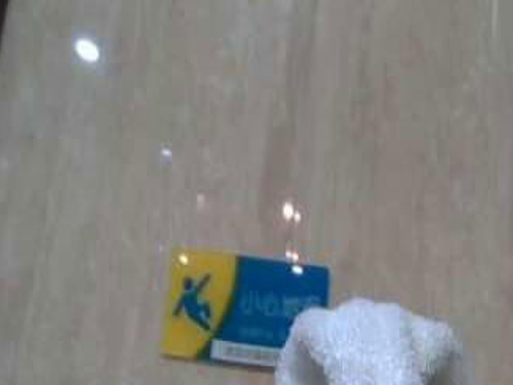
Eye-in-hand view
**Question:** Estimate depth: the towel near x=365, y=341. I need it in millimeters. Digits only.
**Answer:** 170

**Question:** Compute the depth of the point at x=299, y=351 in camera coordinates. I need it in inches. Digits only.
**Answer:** 7.5

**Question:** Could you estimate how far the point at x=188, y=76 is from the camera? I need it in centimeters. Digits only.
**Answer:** 42.3

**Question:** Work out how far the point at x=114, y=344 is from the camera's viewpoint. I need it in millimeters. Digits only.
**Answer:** 393

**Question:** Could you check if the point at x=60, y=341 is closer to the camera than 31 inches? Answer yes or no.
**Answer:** Yes.

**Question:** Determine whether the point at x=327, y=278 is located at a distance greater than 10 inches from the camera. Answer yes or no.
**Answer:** Yes.

